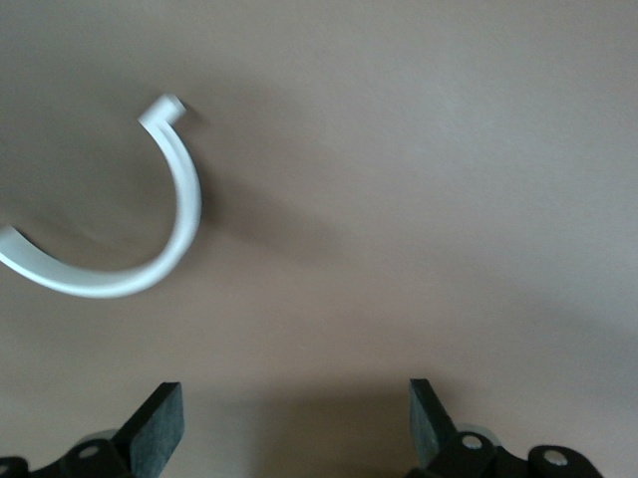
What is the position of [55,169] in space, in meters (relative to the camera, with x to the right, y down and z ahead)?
(-0.196, -0.054, 0.282)

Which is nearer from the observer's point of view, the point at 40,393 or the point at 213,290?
the point at 213,290

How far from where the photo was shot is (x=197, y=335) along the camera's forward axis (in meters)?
0.339

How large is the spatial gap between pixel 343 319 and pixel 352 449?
0.158 metres

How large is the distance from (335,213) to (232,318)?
128 mm

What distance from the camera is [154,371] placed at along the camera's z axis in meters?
0.350

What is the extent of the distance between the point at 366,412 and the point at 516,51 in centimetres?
33.5

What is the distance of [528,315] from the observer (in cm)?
34.8

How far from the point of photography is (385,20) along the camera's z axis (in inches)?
10.14

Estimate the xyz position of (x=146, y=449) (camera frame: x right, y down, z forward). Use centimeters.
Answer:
(-5.5, 6.5, 12.0)

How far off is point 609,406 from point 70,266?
20.65 inches

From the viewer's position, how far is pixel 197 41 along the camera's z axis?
25.7cm

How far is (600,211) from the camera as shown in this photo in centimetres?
31.5

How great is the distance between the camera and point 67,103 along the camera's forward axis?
26.6 cm

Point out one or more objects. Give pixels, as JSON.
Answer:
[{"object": "white C-shaped ring", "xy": [151, 233]}]

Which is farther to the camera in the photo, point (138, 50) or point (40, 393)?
point (40, 393)

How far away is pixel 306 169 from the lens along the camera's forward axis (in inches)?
11.46

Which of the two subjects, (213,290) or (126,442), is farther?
(213,290)
